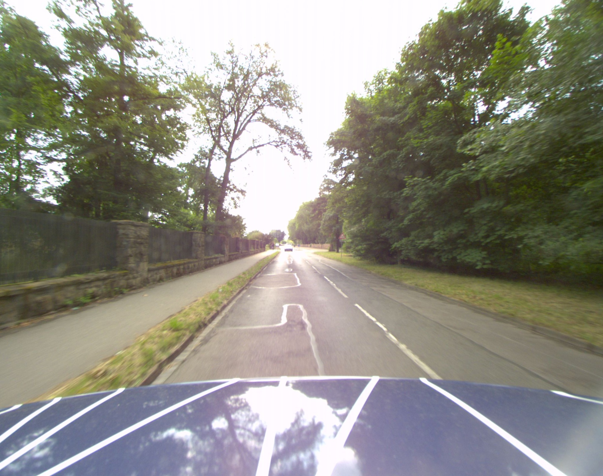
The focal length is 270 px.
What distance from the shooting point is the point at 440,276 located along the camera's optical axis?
1475 centimetres

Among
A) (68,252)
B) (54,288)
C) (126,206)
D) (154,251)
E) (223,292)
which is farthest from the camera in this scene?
(126,206)

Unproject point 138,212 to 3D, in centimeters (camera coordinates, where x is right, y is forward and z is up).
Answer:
(-721, 1152, 111)

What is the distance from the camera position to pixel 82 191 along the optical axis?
38.3ft

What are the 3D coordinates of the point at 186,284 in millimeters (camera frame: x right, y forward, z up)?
(-4433, 10115, -1786)

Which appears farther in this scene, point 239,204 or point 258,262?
point 239,204

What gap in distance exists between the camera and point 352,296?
368 inches

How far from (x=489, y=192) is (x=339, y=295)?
1405 cm

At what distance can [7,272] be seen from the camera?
432 centimetres

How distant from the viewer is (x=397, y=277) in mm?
14557

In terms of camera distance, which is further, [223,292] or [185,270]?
[185,270]

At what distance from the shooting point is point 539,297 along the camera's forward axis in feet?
29.9

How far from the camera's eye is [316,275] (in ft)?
50.6

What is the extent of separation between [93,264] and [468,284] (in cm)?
1309

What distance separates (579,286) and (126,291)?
51.8 ft

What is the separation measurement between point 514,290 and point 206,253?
1449 centimetres

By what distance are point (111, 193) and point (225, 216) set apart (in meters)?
16.8

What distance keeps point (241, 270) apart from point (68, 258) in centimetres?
1061

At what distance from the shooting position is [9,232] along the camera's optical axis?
437 cm

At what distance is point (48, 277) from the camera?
5.16 metres

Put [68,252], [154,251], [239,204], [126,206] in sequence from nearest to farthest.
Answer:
1. [68,252]
2. [154,251]
3. [126,206]
4. [239,204]

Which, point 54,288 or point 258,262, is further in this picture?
point 258,262

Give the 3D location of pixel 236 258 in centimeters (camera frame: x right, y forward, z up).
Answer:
(-577, 2357, -178)
